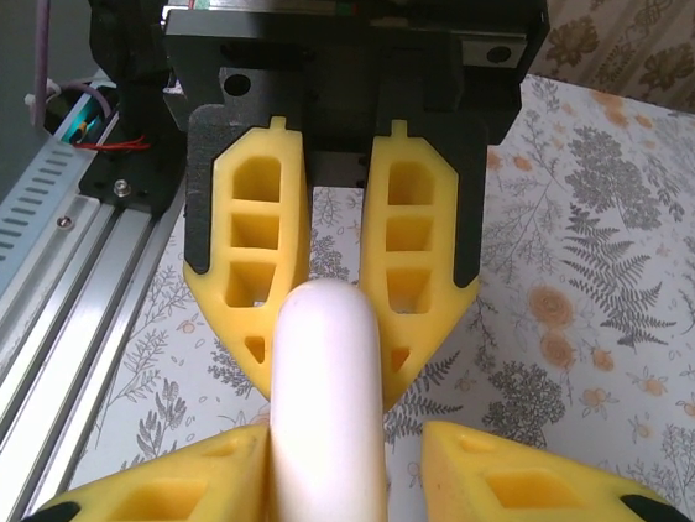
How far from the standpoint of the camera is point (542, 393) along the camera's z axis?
363mm

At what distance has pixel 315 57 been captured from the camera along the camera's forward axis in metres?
0.115

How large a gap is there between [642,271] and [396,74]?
44.1 centimetres

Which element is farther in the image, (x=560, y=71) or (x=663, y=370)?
(x=560, y=71)

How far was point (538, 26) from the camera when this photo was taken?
0.119 m

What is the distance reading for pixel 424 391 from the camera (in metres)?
0.347

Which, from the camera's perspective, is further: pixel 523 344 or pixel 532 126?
pixel 532 126

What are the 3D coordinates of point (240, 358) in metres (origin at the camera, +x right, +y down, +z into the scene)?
(-0.024, 0.022, 0.108)

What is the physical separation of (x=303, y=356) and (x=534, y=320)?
35.2 cm

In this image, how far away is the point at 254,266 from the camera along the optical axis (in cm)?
10.9

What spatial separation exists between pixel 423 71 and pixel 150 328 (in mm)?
286

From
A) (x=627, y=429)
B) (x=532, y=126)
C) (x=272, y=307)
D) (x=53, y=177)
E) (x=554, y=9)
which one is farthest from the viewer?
(x=554, y=9)

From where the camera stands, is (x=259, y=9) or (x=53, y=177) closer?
(x=259, y=9)

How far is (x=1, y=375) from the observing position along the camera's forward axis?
29.8cm

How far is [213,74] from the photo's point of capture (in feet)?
0.397

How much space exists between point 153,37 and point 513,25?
0.306 meters

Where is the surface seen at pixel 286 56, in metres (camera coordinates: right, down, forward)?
(-0.015, -0.049, 0.115)

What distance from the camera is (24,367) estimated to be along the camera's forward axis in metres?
0.303

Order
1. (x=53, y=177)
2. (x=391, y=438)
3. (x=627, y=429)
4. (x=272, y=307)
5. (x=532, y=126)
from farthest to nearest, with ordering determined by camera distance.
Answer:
(x=532, y=126), (x=53, y=177), (x=627, y=429), (x=391, y=438), (x=272, y=307)

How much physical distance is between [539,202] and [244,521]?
1.556 ft

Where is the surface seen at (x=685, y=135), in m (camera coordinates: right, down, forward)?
(0.428, -0.159, 0.609)

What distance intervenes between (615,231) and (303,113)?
1.513ft

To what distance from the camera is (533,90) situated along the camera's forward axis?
602 millimetres
